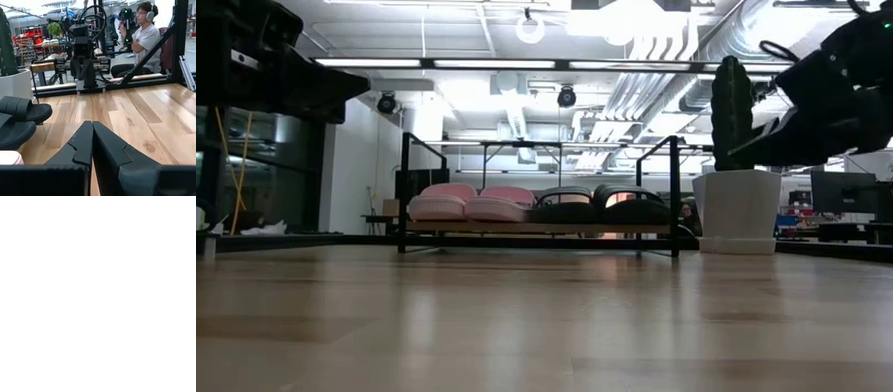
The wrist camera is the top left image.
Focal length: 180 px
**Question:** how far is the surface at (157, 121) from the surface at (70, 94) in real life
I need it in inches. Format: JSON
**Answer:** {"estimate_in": 15.6}

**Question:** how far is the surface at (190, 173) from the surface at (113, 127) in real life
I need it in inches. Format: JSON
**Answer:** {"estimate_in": 17.7}

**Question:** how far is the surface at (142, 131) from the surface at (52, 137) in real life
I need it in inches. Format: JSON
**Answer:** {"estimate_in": 9.2}

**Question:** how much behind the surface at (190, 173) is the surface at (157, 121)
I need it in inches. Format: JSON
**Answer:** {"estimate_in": 18.0}

